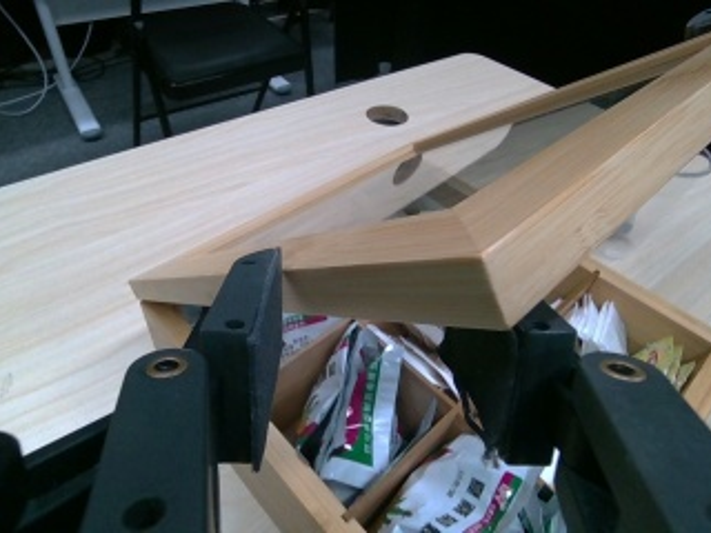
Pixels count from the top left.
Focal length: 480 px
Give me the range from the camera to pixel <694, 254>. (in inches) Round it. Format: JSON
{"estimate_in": 17}
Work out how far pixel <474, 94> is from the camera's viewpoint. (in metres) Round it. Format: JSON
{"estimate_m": 0.63}
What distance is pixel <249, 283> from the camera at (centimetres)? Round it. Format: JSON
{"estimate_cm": 9}
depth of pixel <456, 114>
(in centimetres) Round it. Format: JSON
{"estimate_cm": 59}
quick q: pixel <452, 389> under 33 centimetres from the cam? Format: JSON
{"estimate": true}
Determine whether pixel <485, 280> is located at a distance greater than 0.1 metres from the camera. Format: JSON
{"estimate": false}
